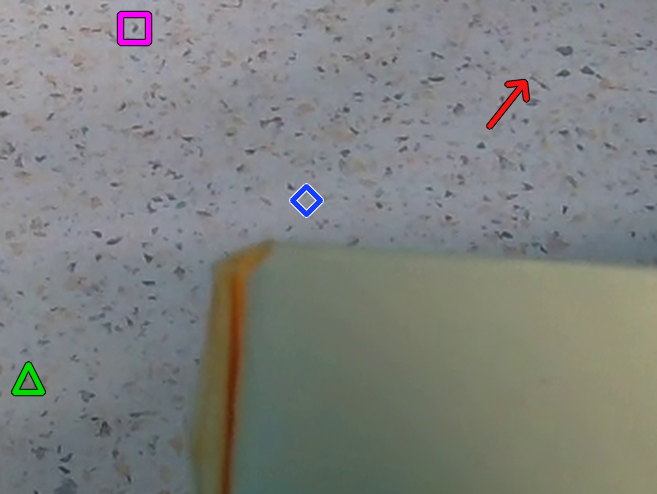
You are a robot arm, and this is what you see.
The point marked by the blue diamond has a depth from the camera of 0.174 m.
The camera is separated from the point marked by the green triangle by 0.142 m.
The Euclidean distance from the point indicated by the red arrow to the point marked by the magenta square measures 0.108 m.
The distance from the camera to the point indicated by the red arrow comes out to 0.203 m.
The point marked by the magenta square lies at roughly 0.205 m from the camera.
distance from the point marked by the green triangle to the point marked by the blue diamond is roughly 0.076 m
